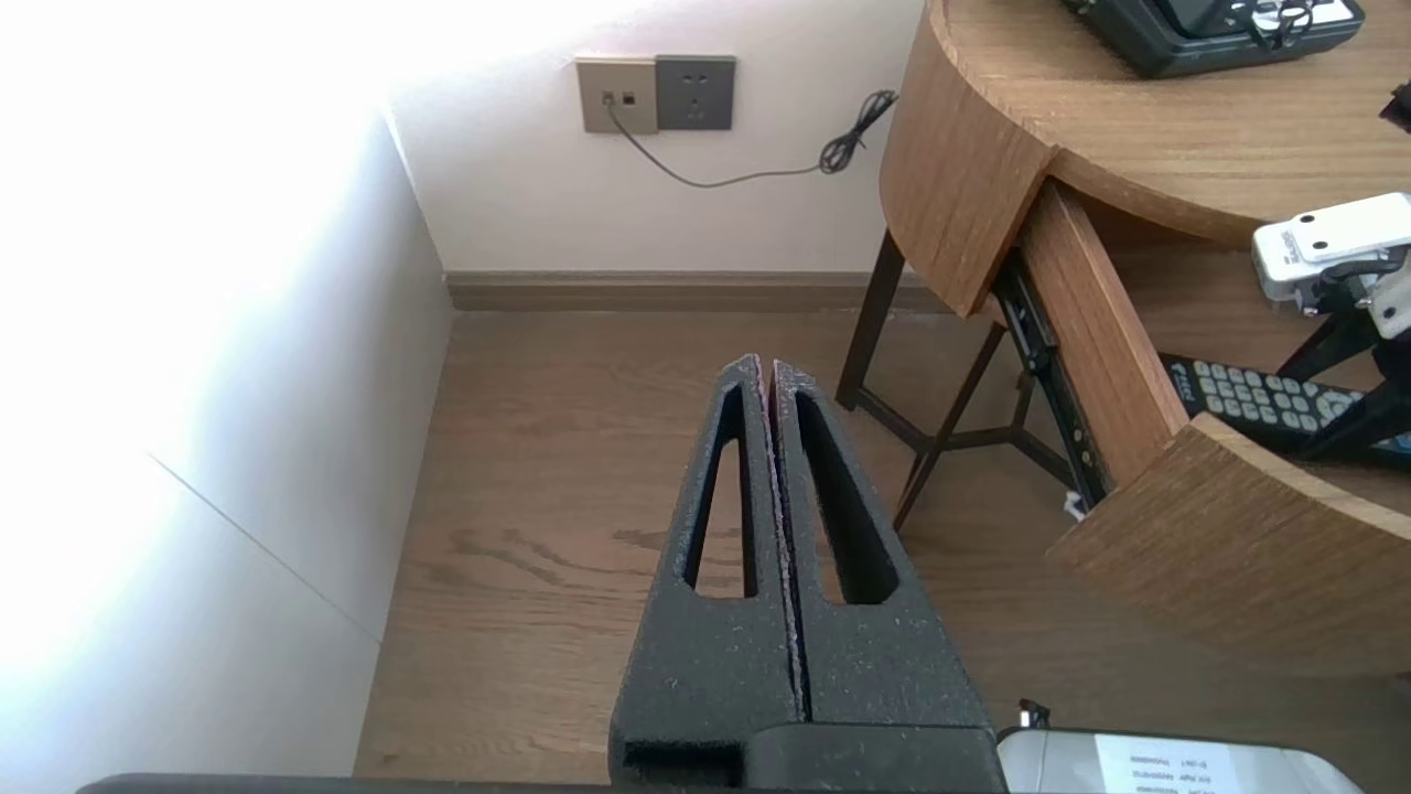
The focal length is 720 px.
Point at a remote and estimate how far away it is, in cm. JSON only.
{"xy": [1271, 406], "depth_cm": 41.0}
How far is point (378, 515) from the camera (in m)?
0.82
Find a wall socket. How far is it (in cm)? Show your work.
Location: (620, 78)
Opposite edges: (581, 96), (656, 96)
Apparent span = 656 - 581 = 75 px
Real span ~ 8.5 cm
Depth = focal length * real span / apparent span = 720 * 8.5 / 75 = 81.6 cm
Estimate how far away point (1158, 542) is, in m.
0.37
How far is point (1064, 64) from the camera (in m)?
0.47
